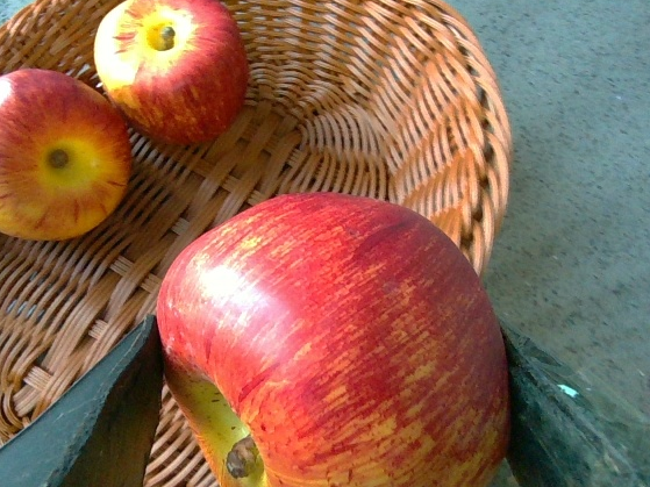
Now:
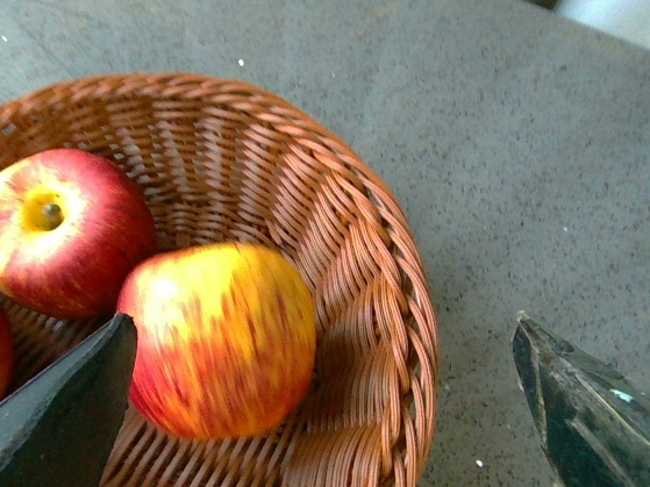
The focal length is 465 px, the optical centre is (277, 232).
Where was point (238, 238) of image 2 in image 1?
[315, 91]
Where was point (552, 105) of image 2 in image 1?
out of view
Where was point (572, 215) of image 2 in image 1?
[626, 85]
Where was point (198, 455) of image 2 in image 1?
hidden
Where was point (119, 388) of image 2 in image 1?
on the gripper
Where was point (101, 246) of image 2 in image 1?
[216, 60]
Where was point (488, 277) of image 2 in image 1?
[543, 136]
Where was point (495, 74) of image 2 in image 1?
out of view
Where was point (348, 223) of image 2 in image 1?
[424, 60]
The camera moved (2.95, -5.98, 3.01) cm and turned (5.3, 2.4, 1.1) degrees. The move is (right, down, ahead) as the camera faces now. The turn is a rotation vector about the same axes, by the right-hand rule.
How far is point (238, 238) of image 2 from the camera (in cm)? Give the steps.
Same point in image 1: (315, 91)
Lens distortion: small
Corrected for the turn = (315, 91) rotated by (-5.3, -2.4, -1.1) degrees = (293, 137)
Parallax in y = 137 − 238 = -101 px
Pixels from centre = 137 − 232 = -95 px
Depth = (focal length × move down − pixels from centre × move ahead) / parallax = (465 × (-5.98) − (-95) × 3.01) / (-101) = (-2780.7 − (-285.95)) / (-101) = -2494.75 / (-101) = 24.7 cm
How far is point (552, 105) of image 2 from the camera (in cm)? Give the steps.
Same point in image 1: out of view, so can't triangulate
Depth ≈ 32.5 cm
